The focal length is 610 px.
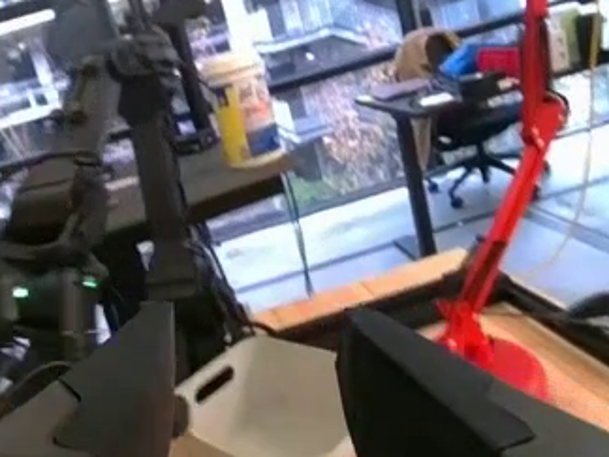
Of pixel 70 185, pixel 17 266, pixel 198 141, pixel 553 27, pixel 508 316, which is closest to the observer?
pixel 17 266

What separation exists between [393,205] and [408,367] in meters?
3.831

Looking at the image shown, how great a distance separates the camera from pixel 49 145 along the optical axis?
0.512 meters

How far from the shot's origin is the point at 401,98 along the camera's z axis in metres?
2.840

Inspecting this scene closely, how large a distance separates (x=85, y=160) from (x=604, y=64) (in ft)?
8.697

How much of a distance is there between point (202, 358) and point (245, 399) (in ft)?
0.272

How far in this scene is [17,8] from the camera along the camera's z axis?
10.395ft

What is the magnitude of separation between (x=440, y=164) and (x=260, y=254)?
1203mm

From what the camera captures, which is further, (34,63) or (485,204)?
(485,204)

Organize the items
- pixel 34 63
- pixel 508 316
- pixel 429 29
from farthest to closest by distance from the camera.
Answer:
pixel 429 29 → pixel 34 63 → pixel 508 316

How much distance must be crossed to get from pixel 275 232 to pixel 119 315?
9.281 ft

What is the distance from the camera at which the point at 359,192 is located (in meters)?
3.927

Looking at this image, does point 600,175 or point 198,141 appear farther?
point 600,175

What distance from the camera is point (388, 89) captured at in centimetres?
313.4

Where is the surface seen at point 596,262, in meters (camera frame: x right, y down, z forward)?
(1.243, 0.145, 2.872)

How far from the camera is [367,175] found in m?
3.911

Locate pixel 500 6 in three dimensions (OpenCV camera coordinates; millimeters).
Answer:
(1162, -1345, 3897)

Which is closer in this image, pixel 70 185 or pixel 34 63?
pixel 70 185

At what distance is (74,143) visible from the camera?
1.687 feet

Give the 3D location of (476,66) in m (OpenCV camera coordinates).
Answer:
(0.750, -0.725, 2.871)

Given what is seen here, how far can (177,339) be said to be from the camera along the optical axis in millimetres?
692

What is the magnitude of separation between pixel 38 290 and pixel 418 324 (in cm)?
49.2

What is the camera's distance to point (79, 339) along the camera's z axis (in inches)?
16.71
